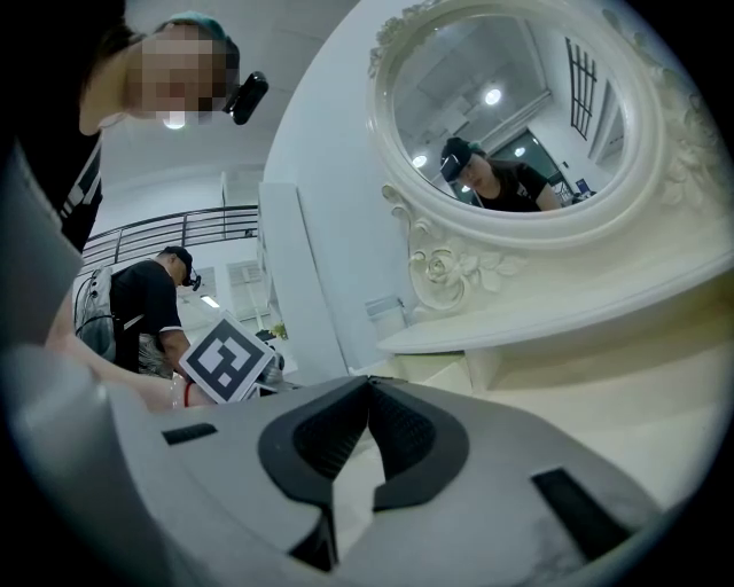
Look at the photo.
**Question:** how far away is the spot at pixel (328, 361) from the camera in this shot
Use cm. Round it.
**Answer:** 88

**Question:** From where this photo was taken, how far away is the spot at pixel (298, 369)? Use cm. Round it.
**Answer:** 79

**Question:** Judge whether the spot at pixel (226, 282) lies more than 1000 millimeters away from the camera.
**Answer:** yes

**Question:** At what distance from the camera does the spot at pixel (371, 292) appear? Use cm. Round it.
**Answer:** 61

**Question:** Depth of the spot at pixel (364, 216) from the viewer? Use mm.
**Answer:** 555

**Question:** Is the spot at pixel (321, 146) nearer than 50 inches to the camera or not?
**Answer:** yes

